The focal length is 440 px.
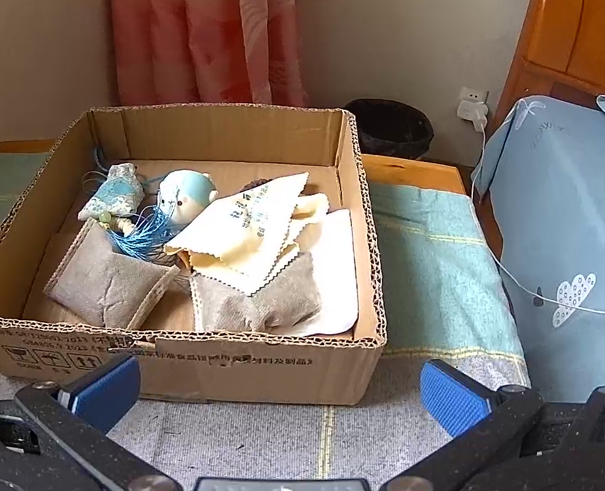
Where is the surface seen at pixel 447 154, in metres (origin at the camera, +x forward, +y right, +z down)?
(1.311, 0.459, -0.287)

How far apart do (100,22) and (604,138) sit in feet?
3.585

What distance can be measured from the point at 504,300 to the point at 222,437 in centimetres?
24.8

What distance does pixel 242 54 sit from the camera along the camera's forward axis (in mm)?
764

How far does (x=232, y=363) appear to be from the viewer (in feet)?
0.711

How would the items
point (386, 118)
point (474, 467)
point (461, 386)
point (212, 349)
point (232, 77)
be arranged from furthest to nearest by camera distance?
1. point (386, 118)
2. point (232, 77)
3. point (212, 349)
4. point (461, 386)
5. point (474, 467)

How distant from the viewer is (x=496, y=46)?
3.446 ft

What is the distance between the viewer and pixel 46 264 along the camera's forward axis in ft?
0.982

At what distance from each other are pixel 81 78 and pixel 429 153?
1.021m

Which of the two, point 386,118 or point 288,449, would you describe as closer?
point 288,449

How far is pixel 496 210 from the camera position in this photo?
101.7 centimetres

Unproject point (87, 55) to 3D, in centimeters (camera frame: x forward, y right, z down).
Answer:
(64.4, -36.8, -33.4)

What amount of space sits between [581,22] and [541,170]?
41.4cm

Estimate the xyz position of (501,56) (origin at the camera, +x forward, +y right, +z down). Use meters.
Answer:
(1.069, 0.567, -0.536)

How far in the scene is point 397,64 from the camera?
1.124 metres

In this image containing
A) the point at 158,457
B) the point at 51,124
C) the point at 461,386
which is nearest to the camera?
the point at 461,386

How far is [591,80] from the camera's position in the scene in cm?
87.6

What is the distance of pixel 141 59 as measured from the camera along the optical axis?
728 millimetres

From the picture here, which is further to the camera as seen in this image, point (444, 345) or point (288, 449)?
point (444, 345)

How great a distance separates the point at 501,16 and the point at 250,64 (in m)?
0.729

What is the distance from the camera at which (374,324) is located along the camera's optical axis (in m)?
0.222

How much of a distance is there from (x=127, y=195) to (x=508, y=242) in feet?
2.792

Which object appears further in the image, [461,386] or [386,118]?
[386,118]
